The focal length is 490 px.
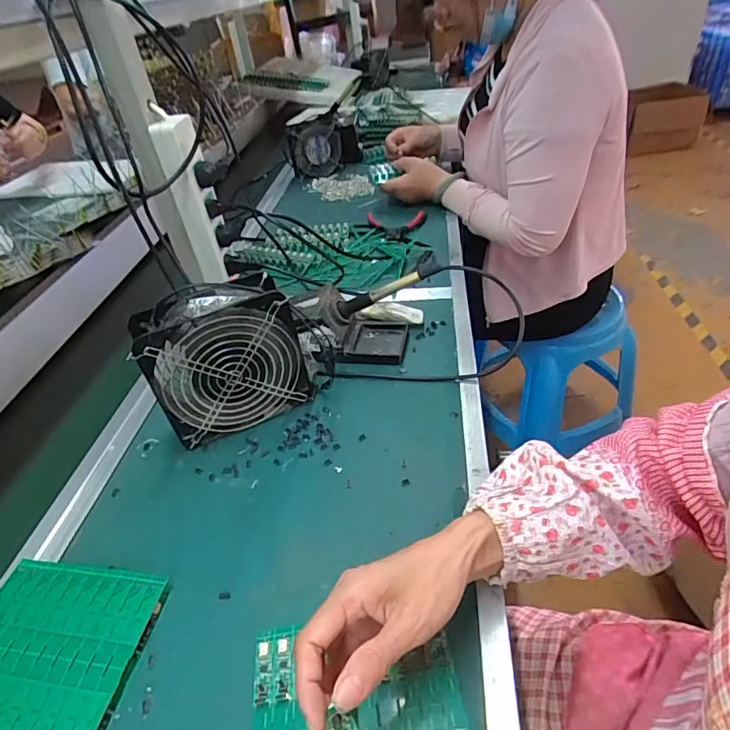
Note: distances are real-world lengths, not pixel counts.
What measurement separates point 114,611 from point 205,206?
1.541 ft

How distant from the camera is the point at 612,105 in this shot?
2.504ft

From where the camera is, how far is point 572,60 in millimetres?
730

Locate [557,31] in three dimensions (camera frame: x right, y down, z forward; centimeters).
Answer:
(28.8, -49.8, 73.1)

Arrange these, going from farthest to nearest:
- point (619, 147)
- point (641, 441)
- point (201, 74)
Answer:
1. point (201, 74)
2. point (619, 147)
3. point (641, 441)

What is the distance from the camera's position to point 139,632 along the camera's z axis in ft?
1.225

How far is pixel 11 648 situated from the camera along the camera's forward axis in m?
0.369

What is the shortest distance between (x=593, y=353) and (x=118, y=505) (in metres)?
1.024

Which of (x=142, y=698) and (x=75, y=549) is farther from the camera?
(x=75, y=549)

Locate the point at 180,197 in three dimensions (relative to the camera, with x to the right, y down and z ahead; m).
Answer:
(-0.233, -0.211, 0.616)

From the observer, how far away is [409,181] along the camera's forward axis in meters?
0.932

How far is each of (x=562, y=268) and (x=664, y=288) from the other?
1402 mm

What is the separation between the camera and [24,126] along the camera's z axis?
127.5cm

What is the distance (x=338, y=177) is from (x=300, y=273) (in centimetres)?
42.4

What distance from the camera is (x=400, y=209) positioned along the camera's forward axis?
966 mm

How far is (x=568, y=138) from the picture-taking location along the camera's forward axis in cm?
75.3

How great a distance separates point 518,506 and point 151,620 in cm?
29.9

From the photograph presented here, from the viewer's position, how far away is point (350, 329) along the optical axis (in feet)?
2.010

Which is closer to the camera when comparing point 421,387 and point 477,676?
point 477,676

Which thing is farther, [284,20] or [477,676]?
[284,20]

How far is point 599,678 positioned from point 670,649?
7.1 cm

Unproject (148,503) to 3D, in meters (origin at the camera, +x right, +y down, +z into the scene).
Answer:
(-0.213, 0.137, 0.481)

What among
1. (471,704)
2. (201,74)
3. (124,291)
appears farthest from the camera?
(201,74)
